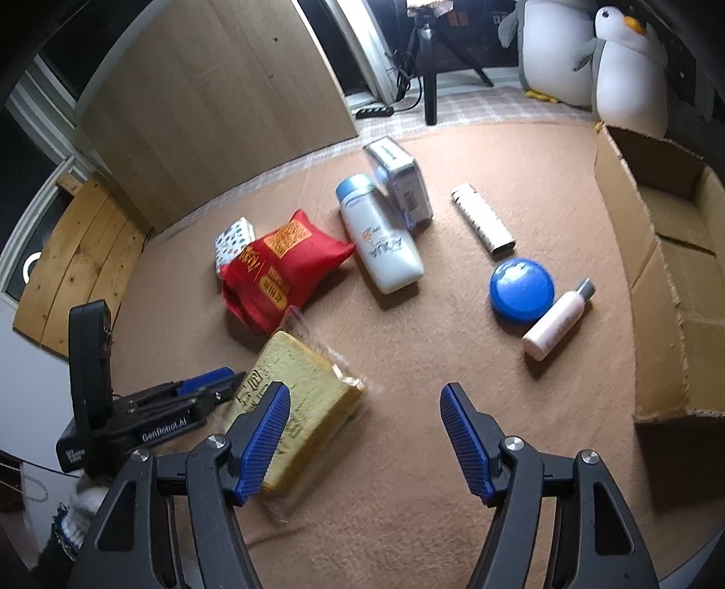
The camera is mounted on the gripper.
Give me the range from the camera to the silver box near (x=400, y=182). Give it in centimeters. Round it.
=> 20 cm
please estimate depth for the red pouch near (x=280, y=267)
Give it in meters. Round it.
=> 0.23 m
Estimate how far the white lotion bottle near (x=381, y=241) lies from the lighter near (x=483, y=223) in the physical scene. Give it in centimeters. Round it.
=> 9 cm
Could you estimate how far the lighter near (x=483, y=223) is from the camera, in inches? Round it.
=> 9 in
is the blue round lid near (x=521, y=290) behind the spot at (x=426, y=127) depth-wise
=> no
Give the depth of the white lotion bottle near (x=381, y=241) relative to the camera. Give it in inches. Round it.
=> 9 in
